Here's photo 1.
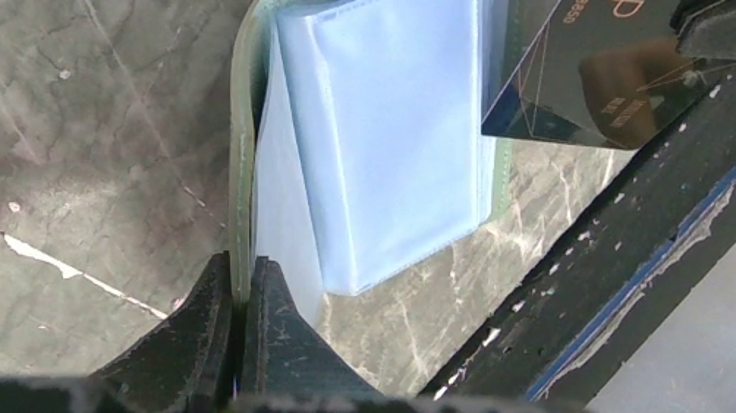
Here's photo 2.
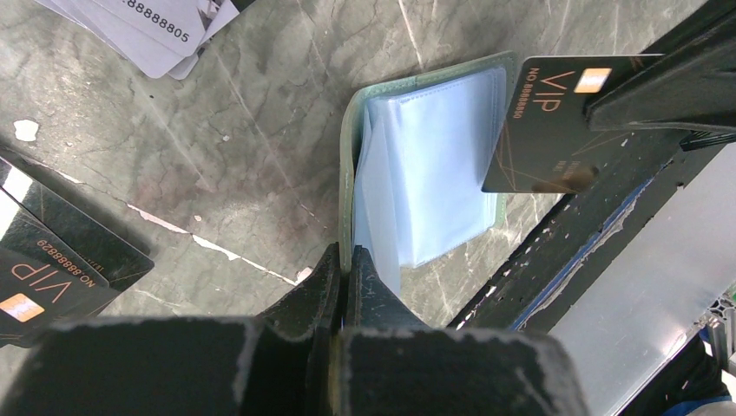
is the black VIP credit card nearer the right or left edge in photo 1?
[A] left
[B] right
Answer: B
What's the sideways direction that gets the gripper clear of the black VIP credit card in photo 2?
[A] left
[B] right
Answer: A
